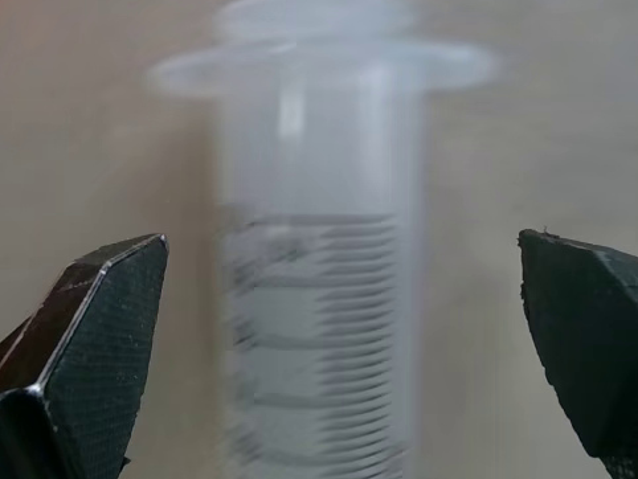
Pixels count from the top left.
Prompt: The syringe at (x=315, y=343) — depth?
a) 99 millimeters
b) 155 millimeters
Response: a

Prompt: The spot at (x=306, y=438) — depth?
a) 102 millimeters
b) 59 millimeters
Response: a

Prompt: The spot at (x=302, y=391) — depth?
a) 22 millimeters
b) 10 millimeters
c) 101 millimeters
d) 47 millimeters
Response: c

Prompt: The spot at (x=372, y=285) — depth?
a) 100 millimeters
b) 163 millimeters
Response: a

Prompt: The spot at (x=561, y=401) — depth?
a) 19 millimeters
b) 186 millimeters
c) 40 millimeters
d) 87 millimeters
Response: d

Prompt: The spot at (x=369, y=459) — depth?
a) 104 millimeters
b) 66 millimeters
c) 162 millimeters
d) 254 millimeters
Response: a

Prompt: Distance from camera to the spot at (x=254, y=432): does it exceed 180 millimeters?
a) Yes
b) No
Response: b

Prompt: Please report the distance between the lens and the spot at (x=314, y=368).
a) 155 millimeters
b) 100 millimeters
Response: b

